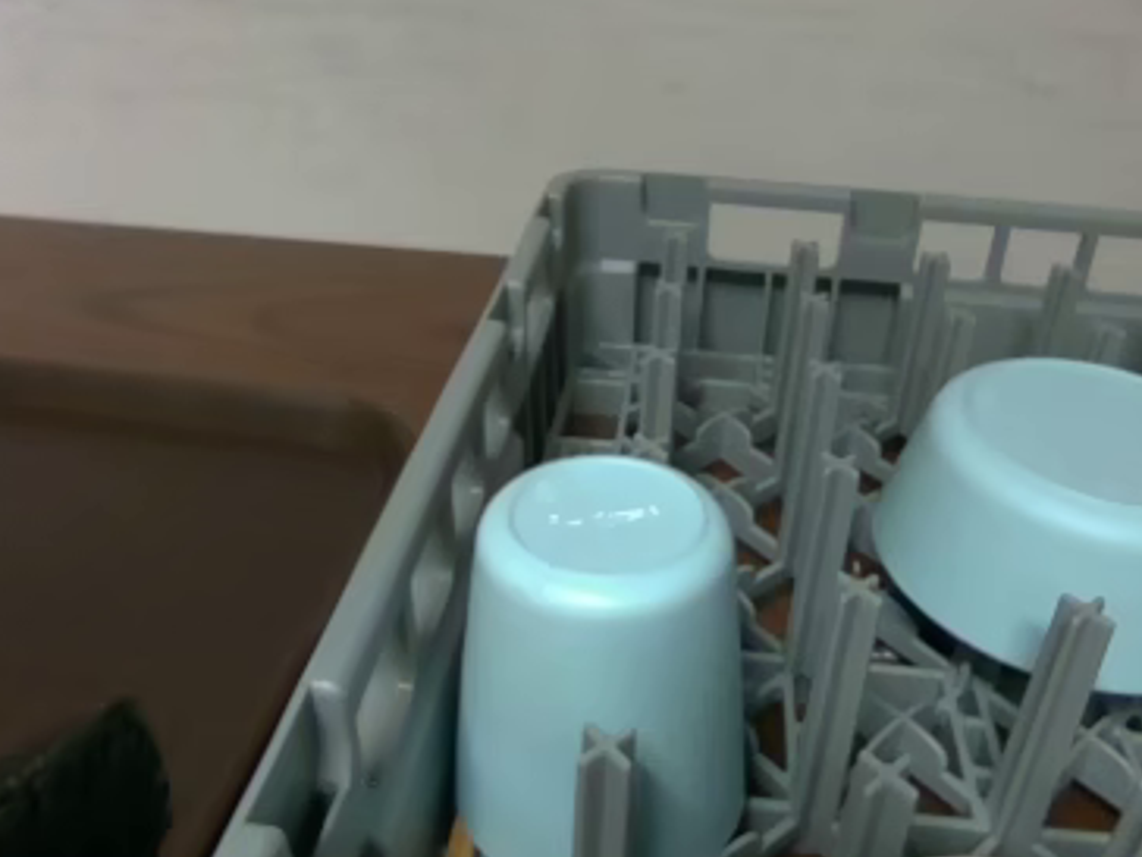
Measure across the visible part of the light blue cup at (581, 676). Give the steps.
Actual size ≈ 6.3 cm
Opposite edges: (462, 676), (738, 676)
Size in pixels = 738 - 462 = 276 px
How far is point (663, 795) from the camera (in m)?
0.228
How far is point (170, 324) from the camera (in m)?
0.524
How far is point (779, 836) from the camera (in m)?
0.265
